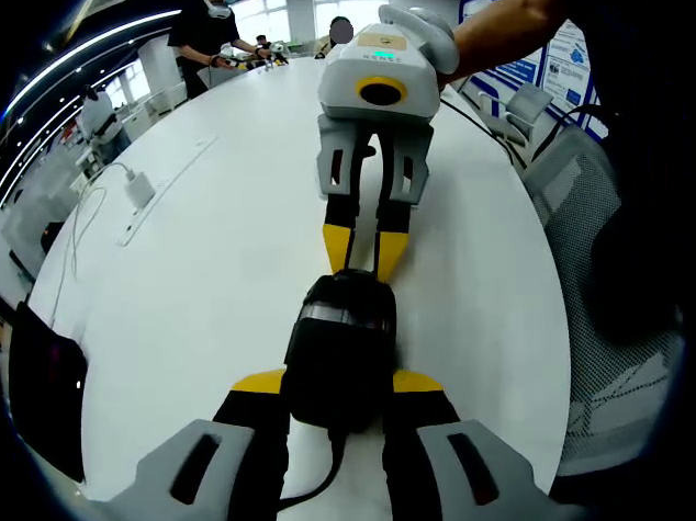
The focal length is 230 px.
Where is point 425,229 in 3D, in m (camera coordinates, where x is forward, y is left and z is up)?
(0.229, -0.080, 0.032)

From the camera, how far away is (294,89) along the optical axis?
22.29 inches

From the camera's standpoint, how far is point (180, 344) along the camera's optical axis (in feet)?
0.522

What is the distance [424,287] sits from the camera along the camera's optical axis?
0.193 metres

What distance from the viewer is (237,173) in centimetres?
29.3

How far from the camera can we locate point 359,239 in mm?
221

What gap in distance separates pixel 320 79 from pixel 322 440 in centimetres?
93.5

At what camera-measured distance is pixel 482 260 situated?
8.19 inches

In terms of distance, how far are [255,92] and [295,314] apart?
793 millimetres

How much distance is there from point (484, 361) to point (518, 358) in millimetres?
40

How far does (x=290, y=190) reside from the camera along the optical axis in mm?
264

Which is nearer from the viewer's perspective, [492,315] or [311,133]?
[492,315]

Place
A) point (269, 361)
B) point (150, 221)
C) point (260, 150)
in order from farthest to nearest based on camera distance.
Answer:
1. point (260, 150)
2. point (150, 221)
3. point (269, 361)

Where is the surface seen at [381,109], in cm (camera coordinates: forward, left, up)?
(11.4, -2.0, 8.8)

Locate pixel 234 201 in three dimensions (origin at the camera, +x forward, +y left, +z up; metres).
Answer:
(0.258, 0.141, 0.074)

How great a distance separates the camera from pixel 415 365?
15.7cm

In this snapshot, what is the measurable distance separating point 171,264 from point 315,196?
0.185 meters

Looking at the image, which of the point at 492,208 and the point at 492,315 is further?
the point at 492,208

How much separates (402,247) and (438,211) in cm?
10.6

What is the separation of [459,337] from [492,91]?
386.5cm

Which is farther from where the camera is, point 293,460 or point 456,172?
point 456,172

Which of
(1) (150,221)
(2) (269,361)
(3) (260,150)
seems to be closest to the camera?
(2) (269,361)

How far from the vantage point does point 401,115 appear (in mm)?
122
